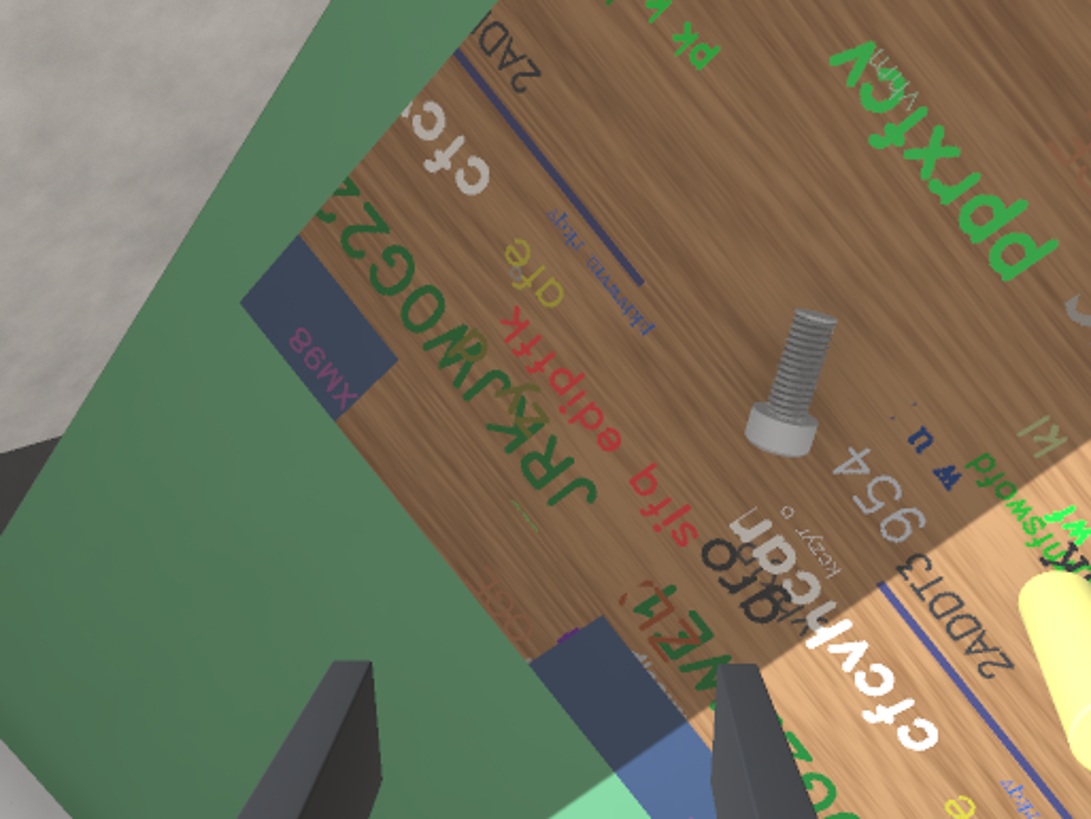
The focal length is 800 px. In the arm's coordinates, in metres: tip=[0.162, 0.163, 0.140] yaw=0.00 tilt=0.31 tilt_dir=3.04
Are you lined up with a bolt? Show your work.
Bolt: pixel (794, 390)
Where the gripper would land: (743, 399)
Offset right in the image ≈ 0.021 m
Offset up in the image ≈ 0.009 m
Image right, in the arm's axes = (cos(yaw), sin(yaw)) = (cos(0.00), sin(0.00)) = (1.000, 0.000)
Image up, in the arm's axes = (-sin(yaw), cos(yaw)) = (0.000, 1.000)
Move = offset right × image right + offset up × image up = 0.021 × (1.000, 0.000) + 0.009 × (0.000, 1.000) = (0.021, 0.009) m
New position = tip + move = (0.162, 0.163) + (0.021, 0.009) = (0.183, 0.172) m
Length of the move = √(0.021² + 0.009²) = 0.023 m
Lined up (within 0.02 m)? 0.023 ≥ 0.02, so no
